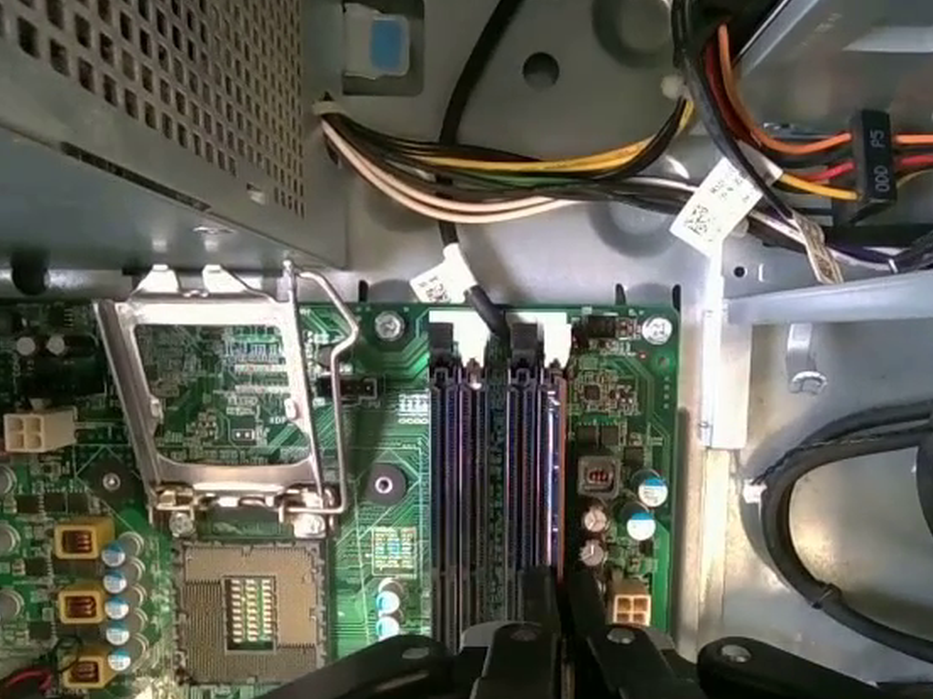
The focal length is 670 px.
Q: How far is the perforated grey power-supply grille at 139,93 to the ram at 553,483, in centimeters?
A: 11.9 centimeters.
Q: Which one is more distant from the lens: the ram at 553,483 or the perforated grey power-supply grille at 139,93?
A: The ram.
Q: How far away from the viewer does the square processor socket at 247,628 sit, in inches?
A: 7.4 inches.
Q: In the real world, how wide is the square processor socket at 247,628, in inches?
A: 1.5 inches.
